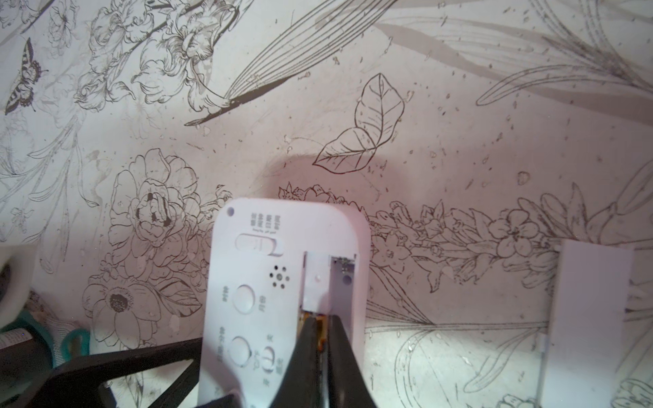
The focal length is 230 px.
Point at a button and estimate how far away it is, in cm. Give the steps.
Location: (245, 298)
Edge pixels: (235, 290), (252, 307)
Size in the image = sqrt((252 - 235)^2 + (307 - 290)^2) = 24 px
Actual size: about 1.1 cm
Depth = focal length * actual size / size in the image = 230 * 1.1 / 24 = 10.5 cm
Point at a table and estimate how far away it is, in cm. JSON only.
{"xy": [424, 106], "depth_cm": 13.3}
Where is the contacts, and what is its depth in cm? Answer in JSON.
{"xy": [344, 263], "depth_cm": 10.1}
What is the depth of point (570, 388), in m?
0.10
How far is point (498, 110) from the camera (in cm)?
12.1
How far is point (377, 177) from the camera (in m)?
0.14
